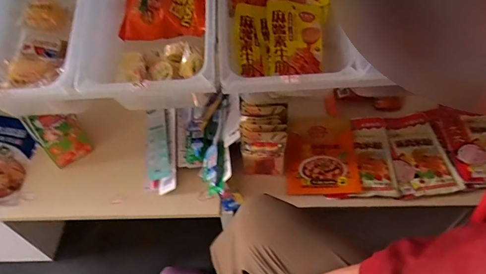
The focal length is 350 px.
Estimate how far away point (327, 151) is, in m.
0.74
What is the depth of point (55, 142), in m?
0.70
